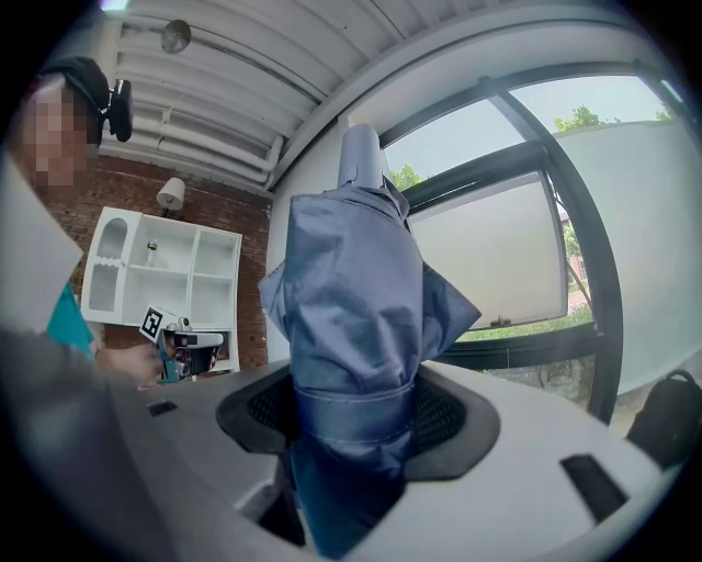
(1) Please report the distance between the lens and point [291, 167].
Solution: about 1.422 meters
(2) Distance of point [490, 334] from the lens?
Solution: about 0.776 meters
(3) Compare point [426, 201] with point [239, 303]: which one is closer to the camera?
Solution: point [426, 201]
(4) Let me know the depth of point [280, 229].
Solution: about 1.316 meters
(5) Checking: how far is point [221, 234] from my camera right now?
Solution: about 0.949 meters
